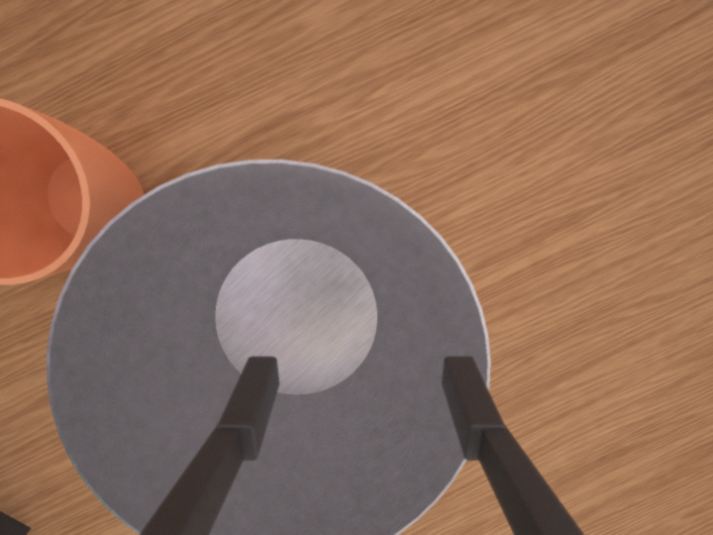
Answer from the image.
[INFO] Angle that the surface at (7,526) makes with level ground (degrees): 90
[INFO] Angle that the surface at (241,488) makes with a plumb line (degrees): 16
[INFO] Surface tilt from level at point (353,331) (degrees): 0
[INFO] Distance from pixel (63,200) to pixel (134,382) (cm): 12.2
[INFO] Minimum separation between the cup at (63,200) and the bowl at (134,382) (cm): 1.5
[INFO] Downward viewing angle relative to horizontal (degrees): 80
